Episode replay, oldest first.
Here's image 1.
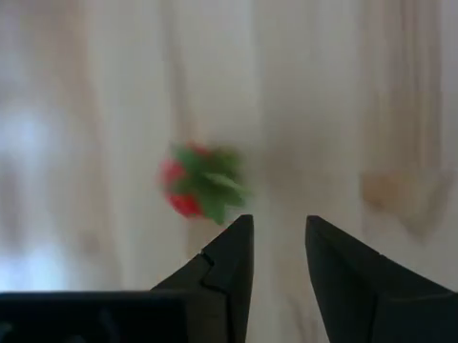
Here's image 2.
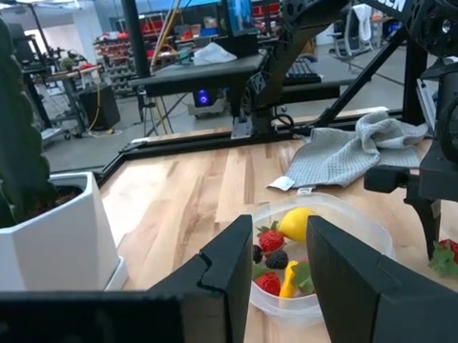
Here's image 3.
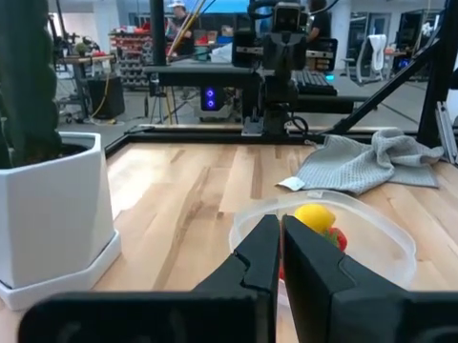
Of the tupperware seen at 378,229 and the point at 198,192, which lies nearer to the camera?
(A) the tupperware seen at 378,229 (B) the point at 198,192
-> A
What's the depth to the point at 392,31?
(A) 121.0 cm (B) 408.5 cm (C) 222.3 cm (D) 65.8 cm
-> B
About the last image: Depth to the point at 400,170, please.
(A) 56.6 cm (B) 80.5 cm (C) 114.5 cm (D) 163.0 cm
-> A
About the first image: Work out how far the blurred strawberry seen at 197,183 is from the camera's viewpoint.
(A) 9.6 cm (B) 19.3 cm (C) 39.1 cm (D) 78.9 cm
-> B
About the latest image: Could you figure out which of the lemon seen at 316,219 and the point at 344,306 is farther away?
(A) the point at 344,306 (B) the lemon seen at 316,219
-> B
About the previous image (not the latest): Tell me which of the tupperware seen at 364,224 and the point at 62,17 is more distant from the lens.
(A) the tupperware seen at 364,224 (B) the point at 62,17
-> B
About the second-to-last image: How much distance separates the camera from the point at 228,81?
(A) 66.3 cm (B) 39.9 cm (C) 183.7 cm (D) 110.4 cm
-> D
